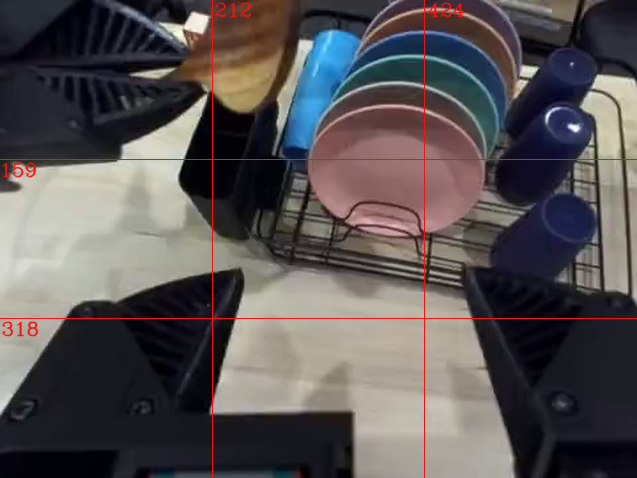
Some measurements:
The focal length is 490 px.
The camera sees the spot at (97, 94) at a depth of 246 mm.
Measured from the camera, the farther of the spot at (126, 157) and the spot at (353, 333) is the spot at (126, 157).
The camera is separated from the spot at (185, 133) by 609 mm.
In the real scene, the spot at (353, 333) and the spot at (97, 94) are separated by 346 mm, point to point.
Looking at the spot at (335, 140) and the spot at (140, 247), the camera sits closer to the spot at (335, 140).
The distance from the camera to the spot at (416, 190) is 506 mm.
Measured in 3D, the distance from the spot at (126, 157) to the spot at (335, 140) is 273 mm.
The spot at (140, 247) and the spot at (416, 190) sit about 310 mm from each other.
